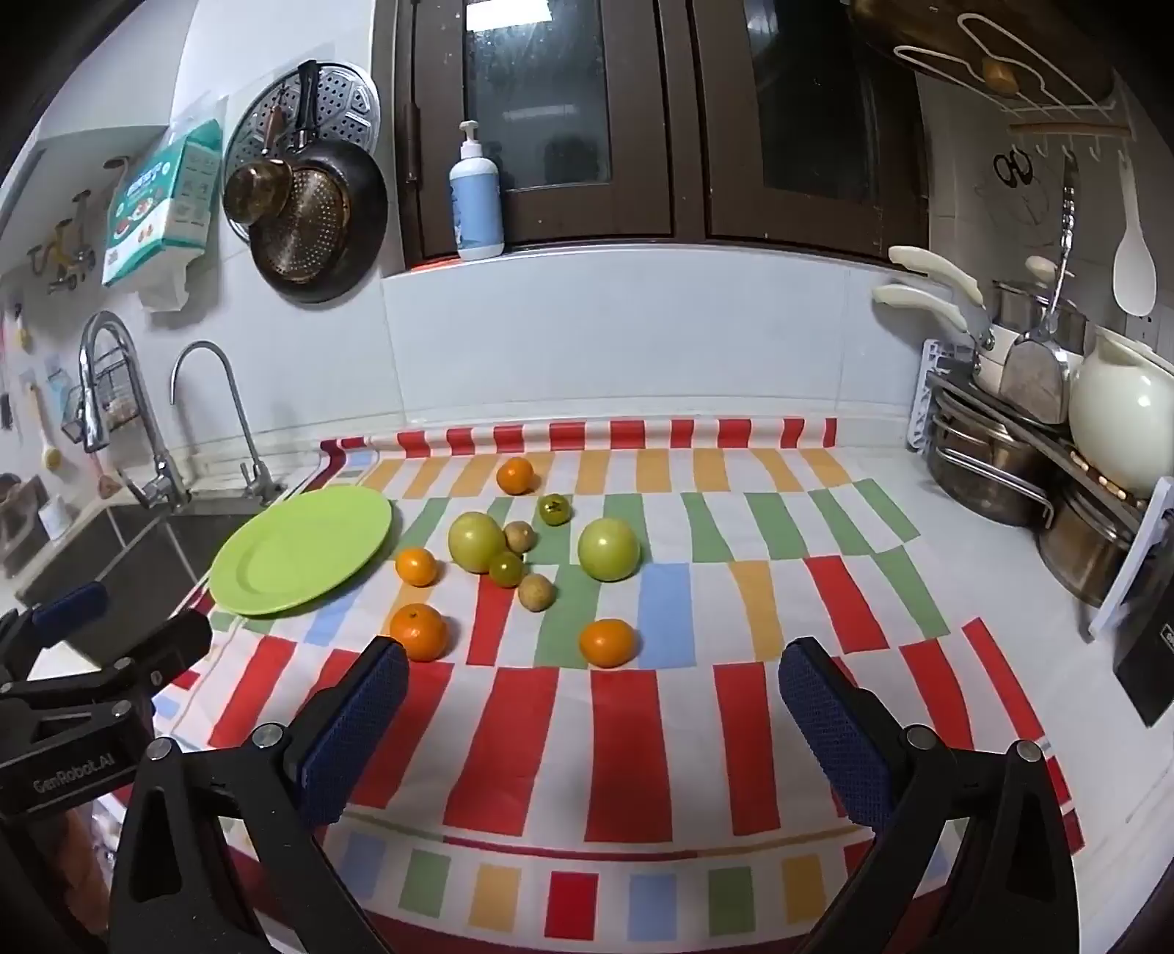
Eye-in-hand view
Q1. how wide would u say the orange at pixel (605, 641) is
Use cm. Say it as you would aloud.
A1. Four centimetres

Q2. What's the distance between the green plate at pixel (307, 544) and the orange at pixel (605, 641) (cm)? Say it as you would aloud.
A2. Thirty-four centimetres

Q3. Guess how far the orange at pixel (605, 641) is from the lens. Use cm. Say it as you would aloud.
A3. Twenty-seven centimetres

